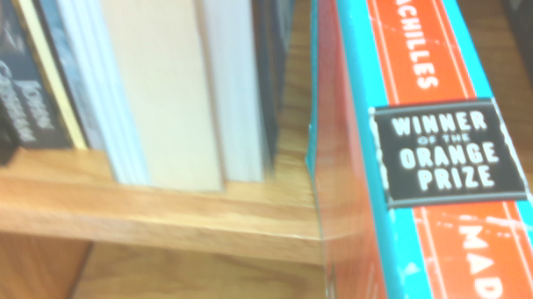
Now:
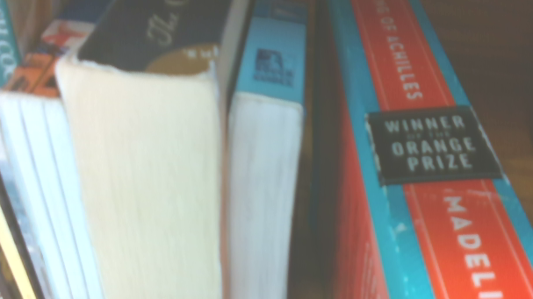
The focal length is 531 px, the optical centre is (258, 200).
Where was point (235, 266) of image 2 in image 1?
[216, 49]
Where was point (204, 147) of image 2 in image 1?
out of view
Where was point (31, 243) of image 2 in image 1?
[64, 56]
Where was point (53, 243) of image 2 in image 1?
[78, 28]
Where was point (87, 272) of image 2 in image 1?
[105, 54]
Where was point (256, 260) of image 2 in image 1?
[232, 43]
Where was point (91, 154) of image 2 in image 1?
out of view
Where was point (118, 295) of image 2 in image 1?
[129, 73]
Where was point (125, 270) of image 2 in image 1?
[132, 47]
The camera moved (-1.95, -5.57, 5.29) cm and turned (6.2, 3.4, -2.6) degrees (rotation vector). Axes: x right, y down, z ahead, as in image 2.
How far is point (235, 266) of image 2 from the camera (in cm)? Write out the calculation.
Same point in image 1: (216, 49)
Lens distortion: small
Corrected for the turn = (216, 49) rotated by (-6.2, -3.4, 2.6) degrees = (191, 106)
Disparity in y = 106 − 266 = -160 px
Pixels from centre = 106 − 200 = -94 px
Depth = (focal length × move down − pixels from centre × move ahead) / disparity = (531 × (-5.57) − (-94) × 5.29) / (-160) = (-2957.67 − (-497.26)) / (-160) = -2460.41 / (-160) = 15.4 cm
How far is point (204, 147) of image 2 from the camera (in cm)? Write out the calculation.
Same point in image 1: out of view, so can't triangulate
Depth ≈ 11.6 cm
